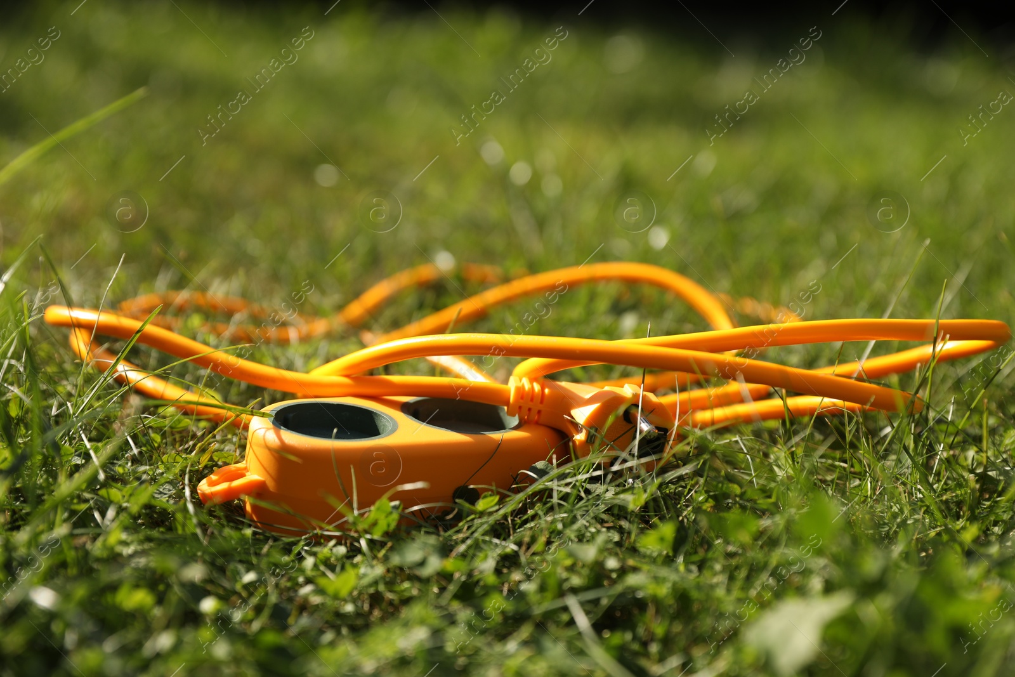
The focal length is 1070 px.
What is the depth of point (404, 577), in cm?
44.3
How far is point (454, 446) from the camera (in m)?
0.47
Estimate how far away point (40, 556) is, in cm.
41.3
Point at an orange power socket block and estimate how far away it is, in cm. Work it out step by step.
Pixel: (421, 448)
Edges: (198, 488), (669, 415)
Span in the image = √((669 − 198)² + (488 − 415)²) = 477 px
Real span ≈ 21.1 cm
Distance = focal length × real span / span in the image = 1070 × 21.1 / 477 = 47.3 cm
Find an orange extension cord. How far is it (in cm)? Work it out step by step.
Pixel: (542, 354)
Edges: (52, 319), (1004, 340)
Span in the image = √((1004 − 52)² + (340 − 319)²) = 952 px
Real span ≈ 45.4 cm
Distance = focal length × real span / span in the image = 1070 × 45.4 / 952 = 51.0 cm
